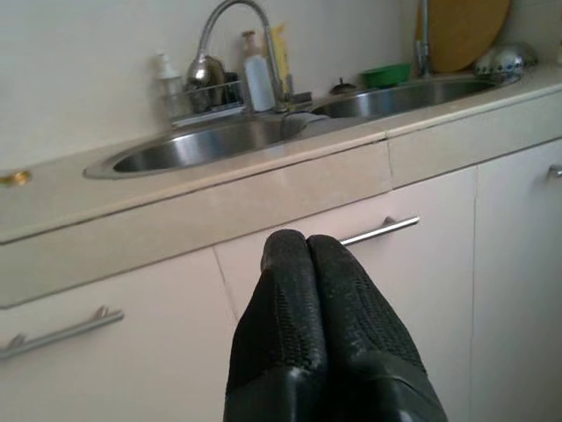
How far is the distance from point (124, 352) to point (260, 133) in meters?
0.533

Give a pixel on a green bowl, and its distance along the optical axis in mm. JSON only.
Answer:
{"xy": [387, 76], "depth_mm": 885}

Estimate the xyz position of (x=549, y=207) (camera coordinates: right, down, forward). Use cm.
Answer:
(43.2, -0.8, 57.7)

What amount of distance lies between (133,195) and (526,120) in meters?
0.536

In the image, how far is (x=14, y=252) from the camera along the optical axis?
35.5 cm

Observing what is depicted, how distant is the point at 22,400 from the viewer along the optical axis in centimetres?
41.5

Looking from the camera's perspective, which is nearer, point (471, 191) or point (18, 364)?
point (18, 364)

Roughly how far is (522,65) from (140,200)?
0.784m

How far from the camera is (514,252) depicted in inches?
23.13

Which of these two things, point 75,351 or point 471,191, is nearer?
point 75,351

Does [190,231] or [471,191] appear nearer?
[190,231]

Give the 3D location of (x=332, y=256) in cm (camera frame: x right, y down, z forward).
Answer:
(1.1, 1.0, 8.0)

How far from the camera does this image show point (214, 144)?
823 millimetres

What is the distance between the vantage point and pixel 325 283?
71mm

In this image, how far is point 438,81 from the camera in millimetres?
836

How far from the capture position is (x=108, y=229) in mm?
376

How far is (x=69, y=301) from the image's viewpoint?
39.2cm

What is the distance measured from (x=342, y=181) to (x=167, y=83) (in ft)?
1.852

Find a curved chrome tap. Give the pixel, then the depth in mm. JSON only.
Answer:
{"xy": [205, 38], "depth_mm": 668}
